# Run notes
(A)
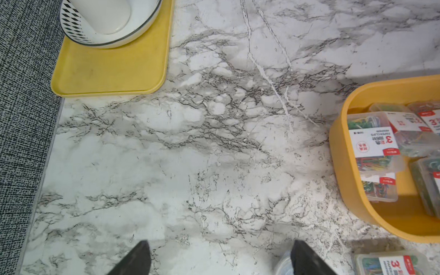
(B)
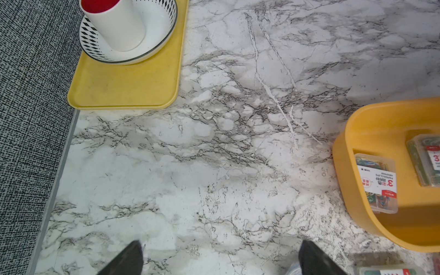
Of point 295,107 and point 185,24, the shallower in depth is point 295,107.
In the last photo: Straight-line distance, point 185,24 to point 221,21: 76 mm.
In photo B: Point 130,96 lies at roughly 351 mm from the camera.
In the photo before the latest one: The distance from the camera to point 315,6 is 340 mm.
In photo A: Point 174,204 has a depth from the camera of 261 mm.
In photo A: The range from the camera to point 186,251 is 241 mm.
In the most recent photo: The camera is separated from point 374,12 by 372 mm.
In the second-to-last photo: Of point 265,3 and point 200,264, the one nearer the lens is point 200,264.
